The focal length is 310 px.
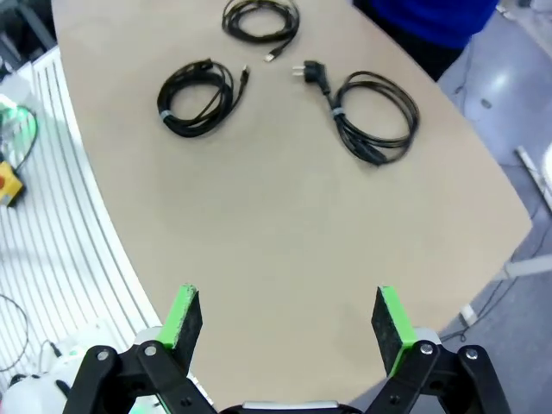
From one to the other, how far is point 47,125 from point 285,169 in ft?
2.113

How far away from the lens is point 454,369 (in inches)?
3.23

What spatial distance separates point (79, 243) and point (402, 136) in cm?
63.5

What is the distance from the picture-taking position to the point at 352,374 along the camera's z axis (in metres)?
0.369

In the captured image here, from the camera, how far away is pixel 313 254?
410mm

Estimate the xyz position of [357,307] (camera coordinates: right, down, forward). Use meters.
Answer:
(0.106, 0.123, 0.393)

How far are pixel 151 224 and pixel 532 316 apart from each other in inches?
71.80

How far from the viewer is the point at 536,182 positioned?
1.420m

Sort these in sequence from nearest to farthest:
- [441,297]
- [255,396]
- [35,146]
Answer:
[255,396] < [441,297] < [35,146]

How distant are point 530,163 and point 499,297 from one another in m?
0.863

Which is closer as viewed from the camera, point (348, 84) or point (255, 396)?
point (255, 396)

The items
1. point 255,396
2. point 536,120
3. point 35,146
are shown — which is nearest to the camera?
point 255,396

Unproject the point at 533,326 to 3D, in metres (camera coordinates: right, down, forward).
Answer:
(1.387, 0.604, 1.194)

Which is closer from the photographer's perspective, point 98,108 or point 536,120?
point 98,108

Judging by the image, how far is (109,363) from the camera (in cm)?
8.0

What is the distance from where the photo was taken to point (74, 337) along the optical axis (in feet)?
1.585

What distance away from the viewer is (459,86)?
158.7cm

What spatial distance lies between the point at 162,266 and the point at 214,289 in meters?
0.078

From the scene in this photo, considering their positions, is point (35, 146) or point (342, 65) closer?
point (342, 65)

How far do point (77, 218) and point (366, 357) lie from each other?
596 millimetres

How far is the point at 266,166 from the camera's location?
17.36 inches

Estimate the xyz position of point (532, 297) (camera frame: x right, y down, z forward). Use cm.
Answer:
(137.9, 44.4, 123.5)

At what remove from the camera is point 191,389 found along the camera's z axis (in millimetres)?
74
